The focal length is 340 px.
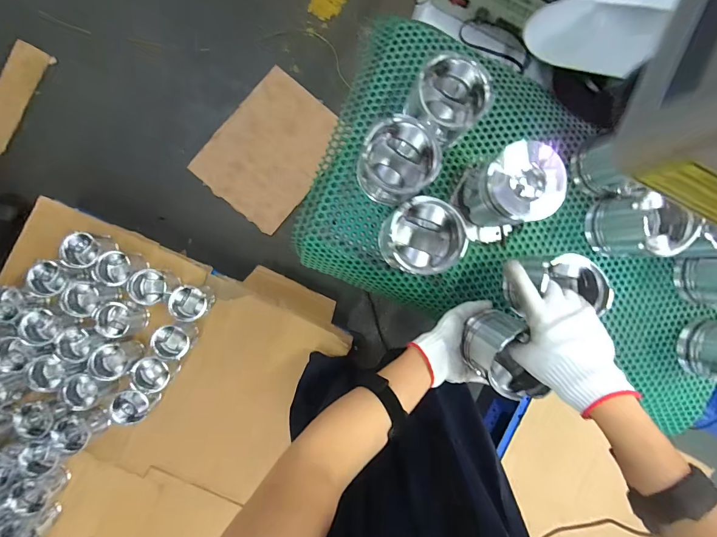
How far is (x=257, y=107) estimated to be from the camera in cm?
124.3

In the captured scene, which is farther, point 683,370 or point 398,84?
point 683,370

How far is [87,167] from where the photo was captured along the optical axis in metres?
1.257

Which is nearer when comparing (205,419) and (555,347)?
(555,347)

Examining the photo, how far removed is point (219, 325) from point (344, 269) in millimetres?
609

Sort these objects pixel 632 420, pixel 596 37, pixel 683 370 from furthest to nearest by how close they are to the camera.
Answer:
pixel 683 370, pixel 596 37, pixel 632 420

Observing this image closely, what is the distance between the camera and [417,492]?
416 mm

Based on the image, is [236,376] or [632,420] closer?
[632,420]

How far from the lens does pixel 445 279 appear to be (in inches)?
19.53

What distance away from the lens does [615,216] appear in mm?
462

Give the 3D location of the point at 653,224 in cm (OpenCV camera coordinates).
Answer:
(43.0, -6.4, 49.5)

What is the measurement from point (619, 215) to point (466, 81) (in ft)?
0.893

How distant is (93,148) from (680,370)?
179.2 cm

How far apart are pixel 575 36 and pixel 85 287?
1.146m

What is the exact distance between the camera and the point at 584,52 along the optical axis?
418 mm

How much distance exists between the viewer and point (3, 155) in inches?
45.03

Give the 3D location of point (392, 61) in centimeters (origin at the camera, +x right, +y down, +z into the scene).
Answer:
(4.8, -29.8, 48.7)

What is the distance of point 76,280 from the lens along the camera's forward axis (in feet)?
2.914

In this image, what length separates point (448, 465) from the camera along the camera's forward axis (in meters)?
0.494

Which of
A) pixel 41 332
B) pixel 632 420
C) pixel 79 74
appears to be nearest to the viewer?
pixel 632 420

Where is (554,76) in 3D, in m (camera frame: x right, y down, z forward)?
(0.296, -0.290, 0.513)

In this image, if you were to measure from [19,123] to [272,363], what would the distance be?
1.211 meters

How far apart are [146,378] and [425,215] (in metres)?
0.874
